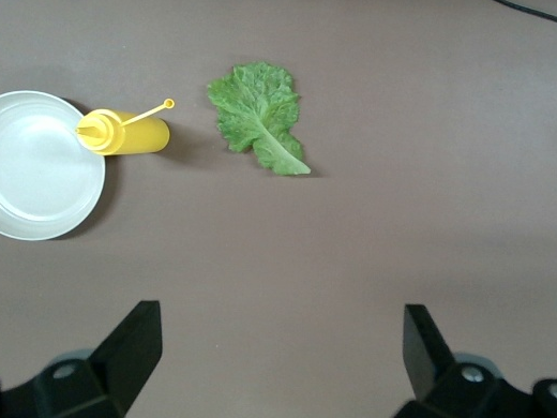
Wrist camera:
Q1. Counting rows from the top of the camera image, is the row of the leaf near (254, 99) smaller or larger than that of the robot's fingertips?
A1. Smaller

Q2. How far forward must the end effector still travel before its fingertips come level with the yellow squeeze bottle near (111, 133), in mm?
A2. 261mm

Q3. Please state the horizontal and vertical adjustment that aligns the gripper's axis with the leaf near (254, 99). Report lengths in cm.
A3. Left 6.3cm; up 9.8cm

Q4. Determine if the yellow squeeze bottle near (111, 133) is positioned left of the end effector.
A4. Yes

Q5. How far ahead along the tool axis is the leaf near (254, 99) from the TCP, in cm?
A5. 39.5cm

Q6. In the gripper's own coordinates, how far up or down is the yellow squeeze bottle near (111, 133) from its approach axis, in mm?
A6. Up 59mm

